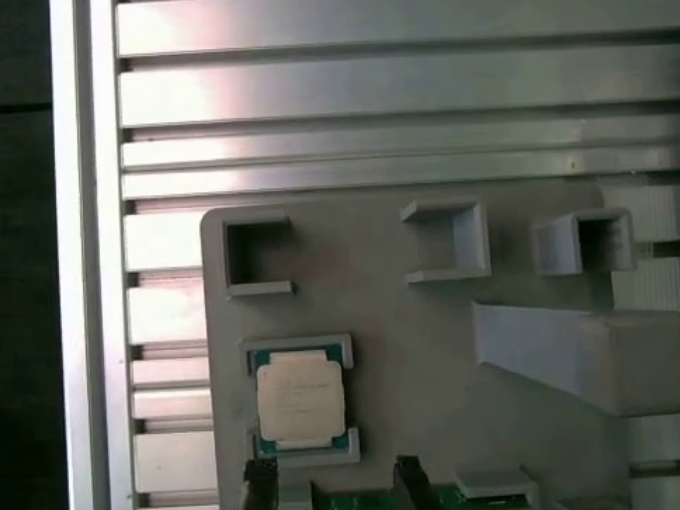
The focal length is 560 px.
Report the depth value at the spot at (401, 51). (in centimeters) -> About 31.8 centimeters from the camera.
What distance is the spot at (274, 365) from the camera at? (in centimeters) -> Depth: 27.8 centimeters.
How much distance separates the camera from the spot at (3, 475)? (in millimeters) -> Roughly 1072 millimeters.
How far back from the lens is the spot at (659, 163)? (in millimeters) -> Maybe 320 millimeters.
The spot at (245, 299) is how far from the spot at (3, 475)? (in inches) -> About 42.9 inches.
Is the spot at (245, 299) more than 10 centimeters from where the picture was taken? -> yes
